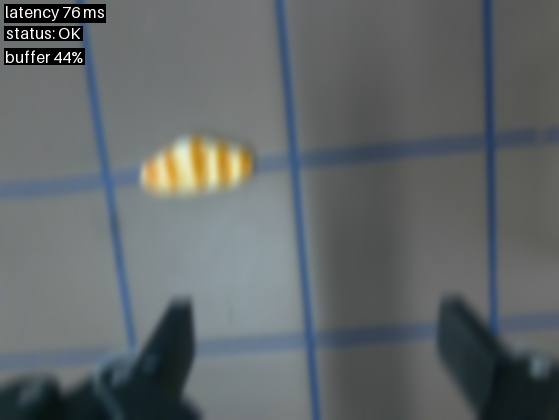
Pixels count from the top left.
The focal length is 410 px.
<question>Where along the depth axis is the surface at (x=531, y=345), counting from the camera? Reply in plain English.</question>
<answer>The camera depth at the surface at (x=531, y=345) is 53.3 cm.</answer>
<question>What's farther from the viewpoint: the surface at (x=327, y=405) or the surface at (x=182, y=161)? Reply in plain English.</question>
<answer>Of the pair the surface at (x=327, y=405) and the surface at (x=182, y=161), the one farther out is the surface at (x=327, y=405).</answer>
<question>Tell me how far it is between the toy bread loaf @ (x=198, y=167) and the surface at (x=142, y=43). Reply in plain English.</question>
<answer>Straight-line distance, the toy bread loaf @ (x=198, y=167) to the surface at (x=142, y=43): 16.5 cm.</answer>
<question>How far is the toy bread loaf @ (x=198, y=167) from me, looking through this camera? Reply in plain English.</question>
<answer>The depth of the toy bread loaf @ (x=198, y=167) is 48.1 cm.</answer>
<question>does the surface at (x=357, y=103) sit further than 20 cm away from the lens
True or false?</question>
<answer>true</answer>
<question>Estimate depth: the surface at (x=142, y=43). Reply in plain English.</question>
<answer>The depth of the surface at (x=142, y=43) is 48.9 cm.</answer>
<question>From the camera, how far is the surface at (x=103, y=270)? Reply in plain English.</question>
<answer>The z-distance from the camera to the surface at (x=103, y=270) is 53.8 cm.</answer>
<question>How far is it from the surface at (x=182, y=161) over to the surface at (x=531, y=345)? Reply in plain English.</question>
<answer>distance from the surface at (x=182, y=161) to the surface at (x=531, y=345) is roughly 50.4 cm</answer>
